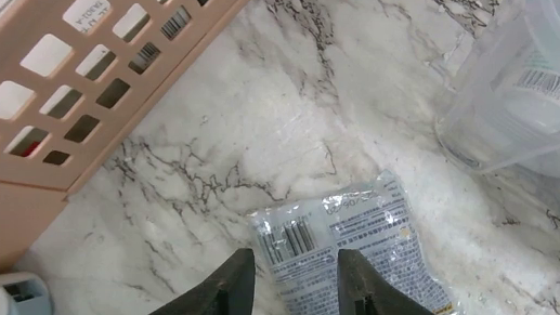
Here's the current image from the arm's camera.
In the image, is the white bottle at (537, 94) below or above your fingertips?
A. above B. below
A
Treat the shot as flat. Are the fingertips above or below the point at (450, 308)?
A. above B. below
A
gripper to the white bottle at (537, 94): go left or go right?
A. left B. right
B
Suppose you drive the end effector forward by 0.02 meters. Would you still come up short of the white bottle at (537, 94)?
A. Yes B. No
A
